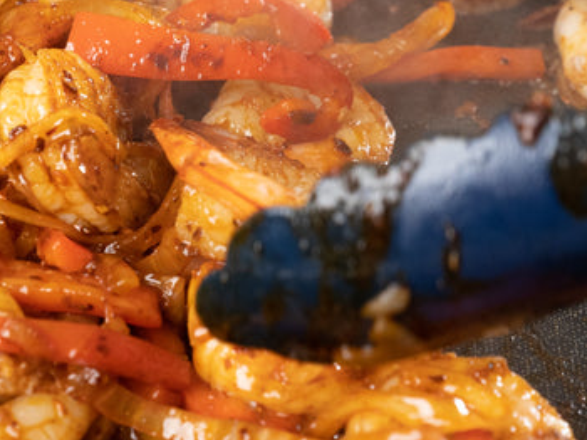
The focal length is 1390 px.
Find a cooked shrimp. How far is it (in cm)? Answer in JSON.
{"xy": [381, 395], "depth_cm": 25.8}
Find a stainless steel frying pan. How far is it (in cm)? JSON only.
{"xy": [571, 355], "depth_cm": 29.4}
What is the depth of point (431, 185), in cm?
21.3
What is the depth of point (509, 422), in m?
0.254
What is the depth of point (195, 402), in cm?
27.1
